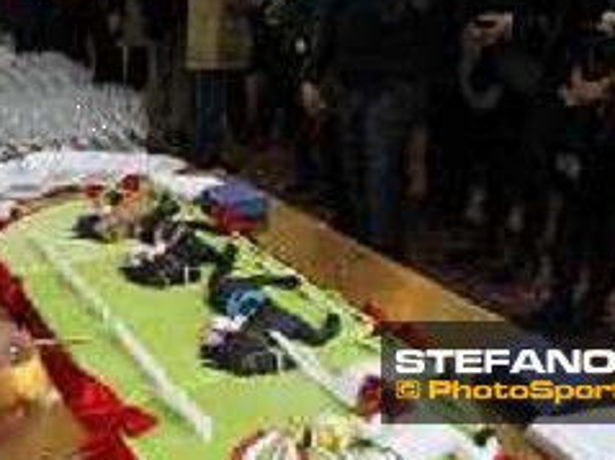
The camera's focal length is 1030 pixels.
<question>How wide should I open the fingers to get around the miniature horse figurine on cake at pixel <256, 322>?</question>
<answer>0.6 ft wide.</answer>
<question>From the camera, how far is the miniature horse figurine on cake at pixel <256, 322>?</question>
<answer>About 4.8 ft.</answer>
